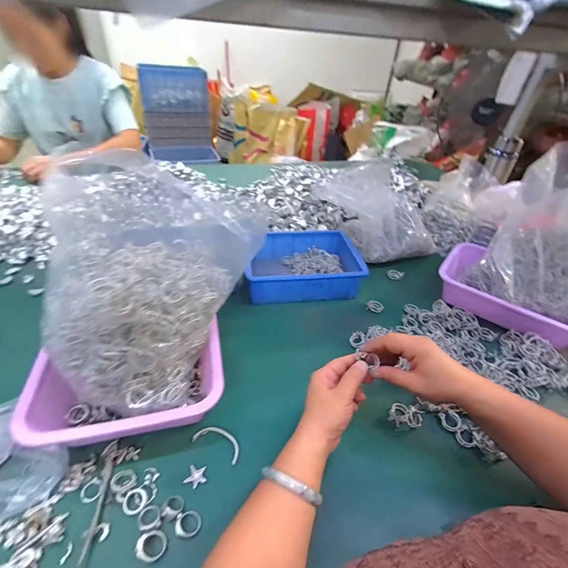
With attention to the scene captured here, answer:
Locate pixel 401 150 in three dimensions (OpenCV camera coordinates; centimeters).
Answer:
(83.2, -94.5, 220.3)

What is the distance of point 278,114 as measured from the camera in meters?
2.12

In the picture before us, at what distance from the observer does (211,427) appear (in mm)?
418

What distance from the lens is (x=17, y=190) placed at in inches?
32.62

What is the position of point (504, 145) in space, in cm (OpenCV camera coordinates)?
(58.4, -36.7, 82.5)

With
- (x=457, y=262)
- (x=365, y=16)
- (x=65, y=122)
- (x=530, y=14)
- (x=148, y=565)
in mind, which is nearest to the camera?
(x=148, y=565)

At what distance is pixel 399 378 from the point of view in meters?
0.37

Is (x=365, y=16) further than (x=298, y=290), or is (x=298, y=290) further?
(x=298, y=290)

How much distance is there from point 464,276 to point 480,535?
52.5cm

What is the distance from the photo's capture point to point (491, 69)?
4.606 feet

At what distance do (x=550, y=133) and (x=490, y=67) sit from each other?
1.708 ft

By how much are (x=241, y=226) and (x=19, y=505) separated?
0.66 meters

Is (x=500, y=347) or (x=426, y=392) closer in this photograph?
(x=426, y=392)

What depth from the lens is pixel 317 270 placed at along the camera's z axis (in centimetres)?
69.7

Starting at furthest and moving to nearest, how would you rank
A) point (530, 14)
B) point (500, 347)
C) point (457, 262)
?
point (457, 262), point (500, 347), point (530, 14)

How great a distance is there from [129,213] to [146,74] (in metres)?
2.00

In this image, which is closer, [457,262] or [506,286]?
[506,286]

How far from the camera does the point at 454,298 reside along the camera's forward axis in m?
0.63

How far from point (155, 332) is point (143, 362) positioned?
0.150ft

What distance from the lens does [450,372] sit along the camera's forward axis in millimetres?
347

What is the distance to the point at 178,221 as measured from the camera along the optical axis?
0.82 meters

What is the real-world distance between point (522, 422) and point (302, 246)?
510 millimetres

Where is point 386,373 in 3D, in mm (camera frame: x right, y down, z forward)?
(126, 110, 384)
